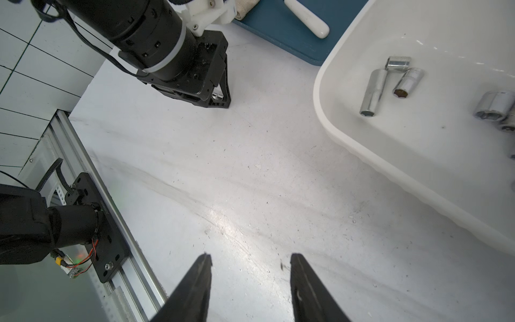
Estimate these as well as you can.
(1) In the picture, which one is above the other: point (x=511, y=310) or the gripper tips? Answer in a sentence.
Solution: The gripper tips appear above point (x=511, y=310) in the picture.
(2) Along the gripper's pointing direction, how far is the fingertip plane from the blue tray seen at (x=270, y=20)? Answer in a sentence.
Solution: For the fingertips to be even with the blue tray seen at (x=270, y=20), the arm must advance 28.2 centimeters.
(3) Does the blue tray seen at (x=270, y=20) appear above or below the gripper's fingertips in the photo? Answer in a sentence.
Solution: The blue tray seen at (x=270, y=20) appears above the gripper's fingertips in the photo.
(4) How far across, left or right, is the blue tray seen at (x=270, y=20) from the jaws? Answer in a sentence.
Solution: Relative to the jaws, the side-to-side position of the blue tray seen at (x=270, y=20) is 2.7 centimeters right.
